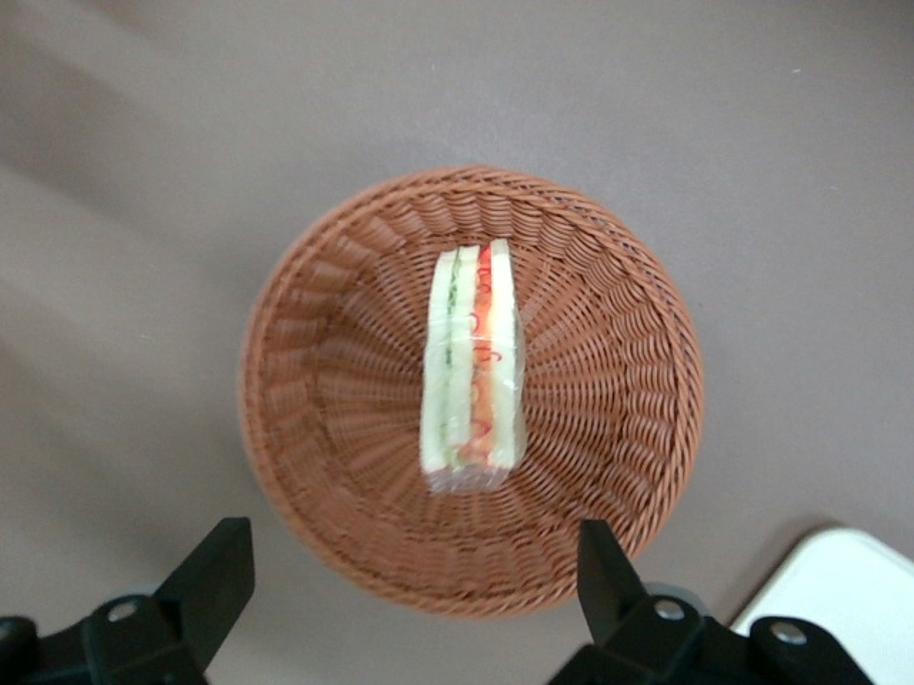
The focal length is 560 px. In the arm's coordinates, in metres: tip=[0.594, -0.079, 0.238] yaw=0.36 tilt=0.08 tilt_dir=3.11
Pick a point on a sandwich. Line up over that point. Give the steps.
Sandwich: at (474, 367)
Where the gripper would land: (452, 422)
Gap right in the picture ≈ 0.010 m
Gap up in the picture ≈ 0.025 m
Picture right, in the arm's axes = (cos(yaw), sin(yaw)) = (cos(0.36), sin(0.36)) = (0.936, 0.352)
Picture up, in the arm's axes = (-sin(yaw), cos(yaw)) = (-0.352, 0.936)
Move = gap right * picture right + gap up * picture up = 0.010 * (0.936, 0.352) + 0.025 * (-0.352, 0.936) = (0.001, 0.027) m
New position = tip + move = (0.594, -0.079) + (0.001, 0.027) = (0.595, -0.052) m
Distance to move = sqrt(0.001^2 + 0.027^2) = 0.027 m
Lined up before moving (within 0.02 m)? 0.027 >= 0.02, so no
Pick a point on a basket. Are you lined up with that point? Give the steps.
Basket: at (307, 427)
Where the gripper would land: (452, 422)
Gap right in the picture ≈ -0.113 m
Gap up in the picture ≈ -0.032 m
Picture right, in the arm's axes = (cos(yaw), sin(yaw)) = (cos(0.36), sin(0.36)) = (0.936, 0.352)
Picture up, in the arm's axes = (-sin(yaw), cos(yaw)) = (-0.352, 0.936)
Move = gap right * picture right + gap up * picture up = -0.113 * (0.936, 0.352) + (-0.032) * (-0.352, 0.936) = (-0.095, -0.070) m
New position = tip + move = (0.594, -0.079) + (-0.095, -0.070) = (0.499, -0.149) m
Distance to move = sqrt((-0.095)^2 + (-0.070)^2) = 0.118 m
Lined up (within 0.02 m)? 0.118 >= 0.02, so no
